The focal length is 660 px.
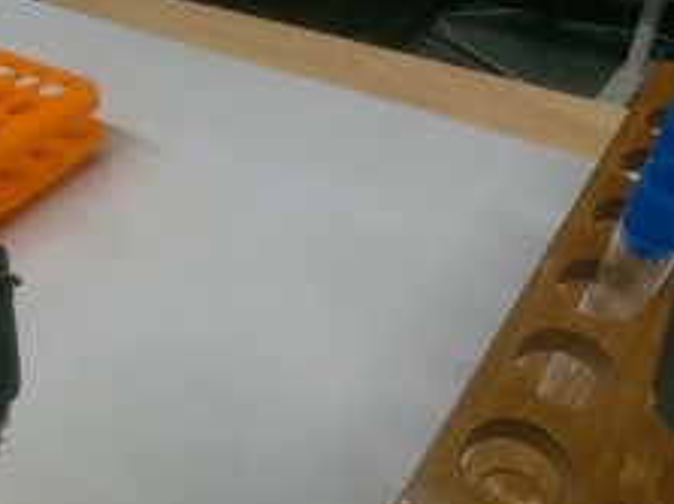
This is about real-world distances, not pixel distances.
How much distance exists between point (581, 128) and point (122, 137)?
11.13 inches

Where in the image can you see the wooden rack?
[536, 463]

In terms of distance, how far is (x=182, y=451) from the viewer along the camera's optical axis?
0.772 ft

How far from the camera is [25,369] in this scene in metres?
0.260

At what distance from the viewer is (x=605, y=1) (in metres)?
1.996

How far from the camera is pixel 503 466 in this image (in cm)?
21.6

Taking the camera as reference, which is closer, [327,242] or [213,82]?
[327,242]

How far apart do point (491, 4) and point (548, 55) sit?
337 mm

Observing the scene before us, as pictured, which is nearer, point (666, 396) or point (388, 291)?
point (666, 396)

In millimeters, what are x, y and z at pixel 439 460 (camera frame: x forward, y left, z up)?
(141, -21, -43)

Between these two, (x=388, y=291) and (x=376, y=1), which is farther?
(x=376, y=1)

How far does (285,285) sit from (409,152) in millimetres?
120

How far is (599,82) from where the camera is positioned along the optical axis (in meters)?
1.662

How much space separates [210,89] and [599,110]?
0.826 feet

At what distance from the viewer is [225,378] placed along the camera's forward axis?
259 millimetres

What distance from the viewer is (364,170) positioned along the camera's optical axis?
14.09 inches

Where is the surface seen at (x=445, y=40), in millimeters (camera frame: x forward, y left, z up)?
(1843, -296, 587)

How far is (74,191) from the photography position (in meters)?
0.347
